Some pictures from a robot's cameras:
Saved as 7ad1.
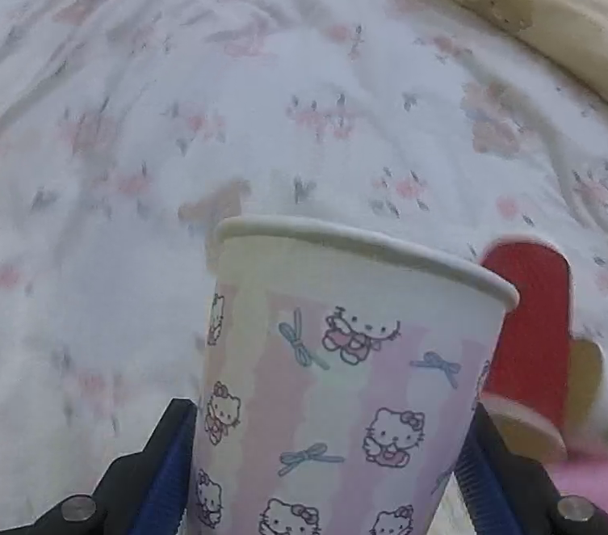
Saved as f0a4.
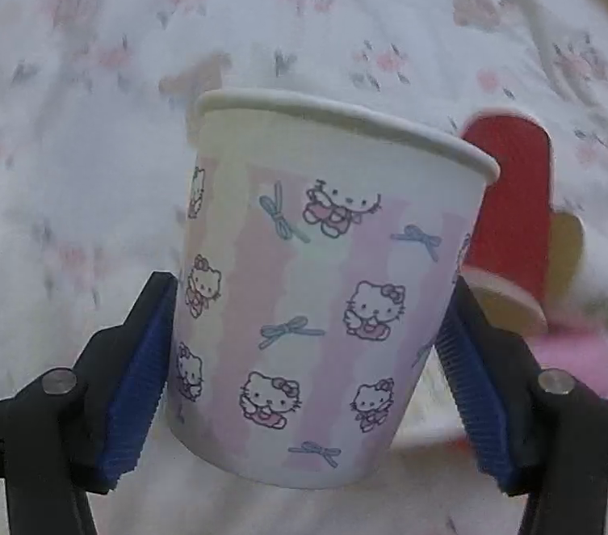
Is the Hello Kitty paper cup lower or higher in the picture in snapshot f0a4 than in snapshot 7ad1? higher
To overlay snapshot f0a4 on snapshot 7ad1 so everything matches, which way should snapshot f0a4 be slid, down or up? down
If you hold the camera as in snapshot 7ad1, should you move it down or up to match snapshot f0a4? down
